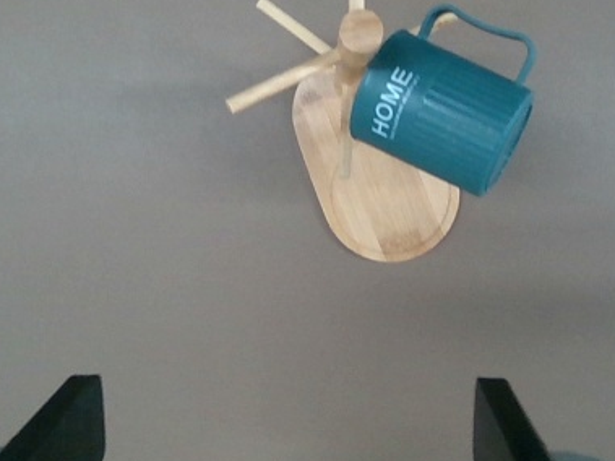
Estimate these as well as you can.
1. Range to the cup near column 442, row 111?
Approx. 374 mm.
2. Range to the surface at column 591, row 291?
Approx. 644 mm.
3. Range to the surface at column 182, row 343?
Approx. 660 mm.
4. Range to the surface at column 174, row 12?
Approx. 619 mm.
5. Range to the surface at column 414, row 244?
Approx. 633 mm.
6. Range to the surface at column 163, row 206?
Approx. 643 mm.
